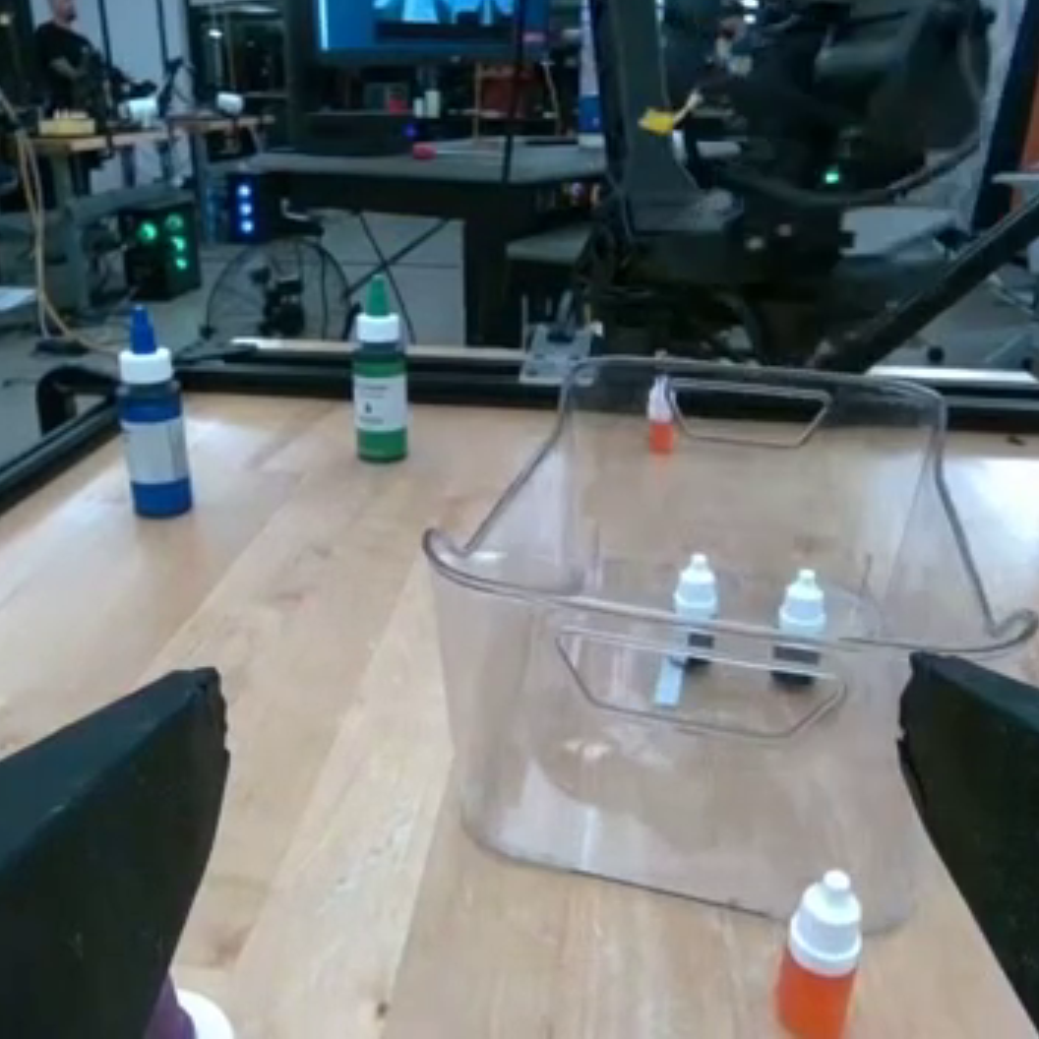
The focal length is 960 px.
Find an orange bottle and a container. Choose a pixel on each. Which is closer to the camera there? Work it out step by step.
Orange bottle: pixel (825, 925), depth ≈ 23.3 cm
Container: pixel (718, 798), depth ≈ 28.0 cm
Depths: 23.3 < 28.0
Closer to the camera: orange bottle
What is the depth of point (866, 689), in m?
0.249
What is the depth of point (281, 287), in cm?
329.4
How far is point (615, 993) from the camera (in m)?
0.260
